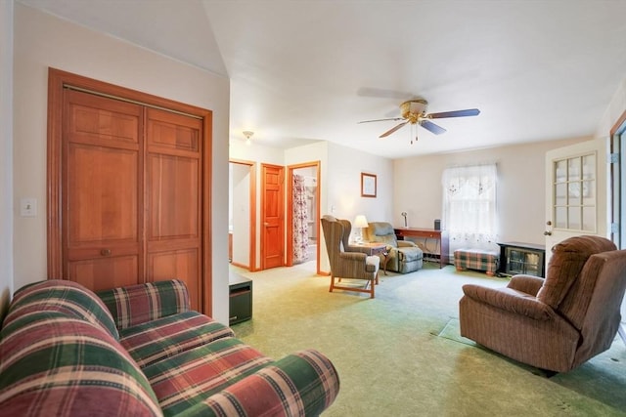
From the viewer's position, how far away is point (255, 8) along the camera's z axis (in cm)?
175

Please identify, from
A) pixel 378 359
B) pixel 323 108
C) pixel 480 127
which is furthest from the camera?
pixel 480 127

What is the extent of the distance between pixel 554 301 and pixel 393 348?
122cm

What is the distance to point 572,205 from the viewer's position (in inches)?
133

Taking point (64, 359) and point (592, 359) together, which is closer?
point (64, 359)

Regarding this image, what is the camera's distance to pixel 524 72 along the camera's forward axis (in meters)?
2.42

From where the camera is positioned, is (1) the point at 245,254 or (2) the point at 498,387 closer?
(2) the point at 498,387

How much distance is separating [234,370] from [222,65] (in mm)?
2324

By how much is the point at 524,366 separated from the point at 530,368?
0.12 feet

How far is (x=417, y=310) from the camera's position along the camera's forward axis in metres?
3.26

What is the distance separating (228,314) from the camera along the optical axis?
2.58 metres

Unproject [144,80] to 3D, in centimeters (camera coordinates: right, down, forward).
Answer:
(-127, -97, 208)

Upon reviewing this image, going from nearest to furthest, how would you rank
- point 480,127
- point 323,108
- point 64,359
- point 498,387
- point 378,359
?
point 64,359
point 498,387
point 378,359
point 323,108
point 480,127

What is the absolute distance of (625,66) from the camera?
2.29 m

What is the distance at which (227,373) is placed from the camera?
1.31 metres

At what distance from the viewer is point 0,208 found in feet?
4.13

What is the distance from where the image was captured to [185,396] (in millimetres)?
1152

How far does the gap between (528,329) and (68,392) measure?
2.56m

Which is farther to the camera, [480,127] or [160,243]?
[480,127]

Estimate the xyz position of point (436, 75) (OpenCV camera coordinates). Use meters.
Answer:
(1.12, -1.21, 2.49)

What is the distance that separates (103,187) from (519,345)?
3.24 meters

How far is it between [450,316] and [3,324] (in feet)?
11.3

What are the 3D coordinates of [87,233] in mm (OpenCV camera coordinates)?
(-1539, 174, 1876)
